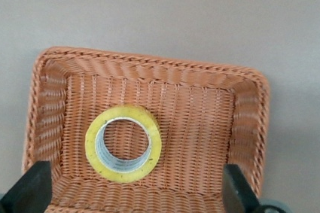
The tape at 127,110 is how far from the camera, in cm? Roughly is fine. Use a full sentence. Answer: The z-distance from the camera to the tape at 127,110 is 43 centimeters.
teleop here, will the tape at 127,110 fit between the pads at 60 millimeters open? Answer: No
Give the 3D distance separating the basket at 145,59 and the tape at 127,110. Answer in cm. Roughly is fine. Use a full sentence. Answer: A string stretched from the basket at 145,59 to the tape at 127,110 would measure 8 centimeters.
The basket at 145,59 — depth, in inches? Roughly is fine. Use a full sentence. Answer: Seen from the camera, the basket at 145,59 lies at a depth of 17 inches.
